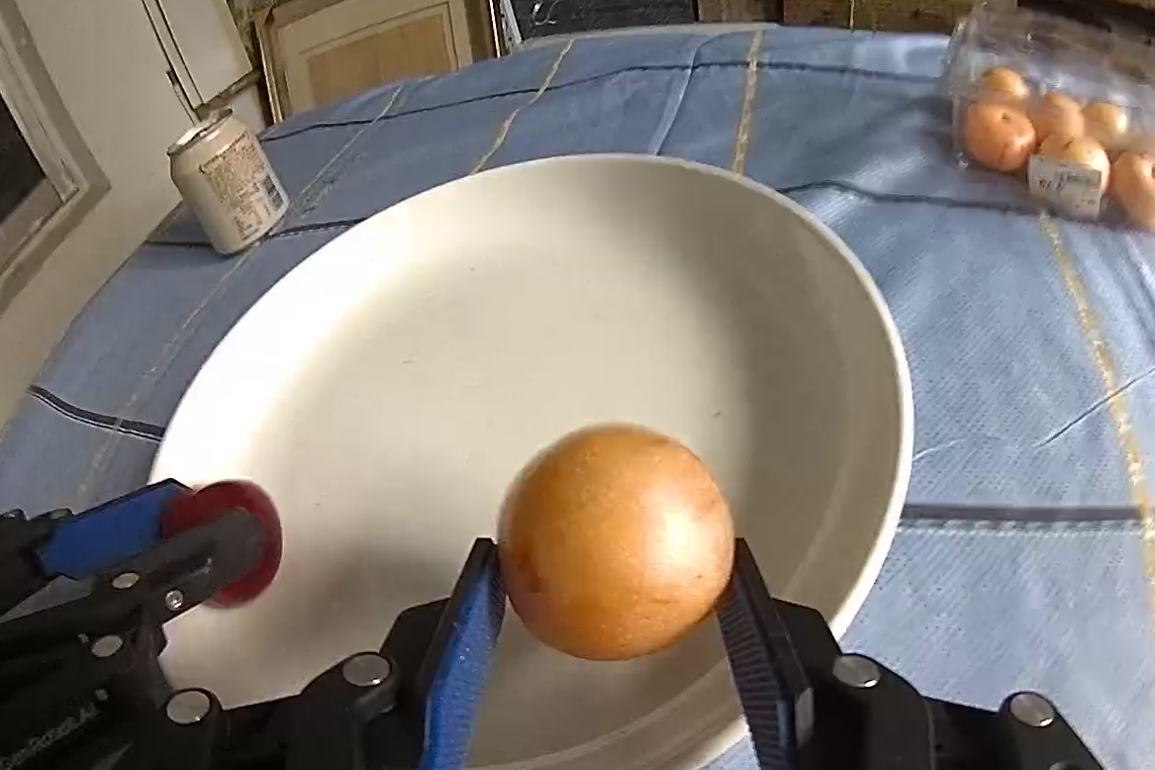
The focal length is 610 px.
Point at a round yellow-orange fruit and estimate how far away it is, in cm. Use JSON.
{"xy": [619, 520], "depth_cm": 9.6}
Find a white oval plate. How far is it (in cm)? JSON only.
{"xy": [509, 309], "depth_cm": 24.2}
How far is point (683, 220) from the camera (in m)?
0.229
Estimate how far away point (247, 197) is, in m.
0.335
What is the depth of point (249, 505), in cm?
15.6
